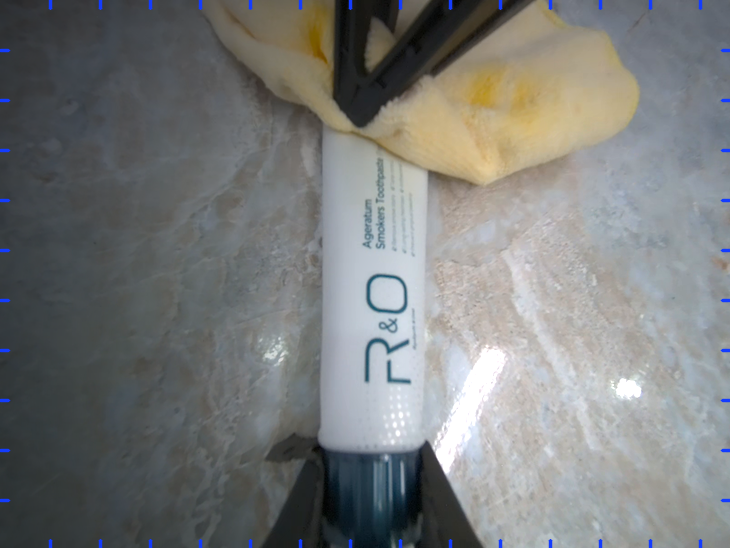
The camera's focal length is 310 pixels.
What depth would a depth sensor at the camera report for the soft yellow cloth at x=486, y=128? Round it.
around 11 centimeters
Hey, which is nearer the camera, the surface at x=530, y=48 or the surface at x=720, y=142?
the surface at x=530, y=48
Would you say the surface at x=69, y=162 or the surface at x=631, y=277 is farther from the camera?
the surface at x=631, y=277
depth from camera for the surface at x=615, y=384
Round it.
around 12 centimeters
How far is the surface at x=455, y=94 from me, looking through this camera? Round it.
around 12 centimeters
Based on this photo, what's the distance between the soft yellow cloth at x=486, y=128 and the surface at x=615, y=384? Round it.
around 11 centimeters
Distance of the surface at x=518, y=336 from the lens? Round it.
around 12 centimeters
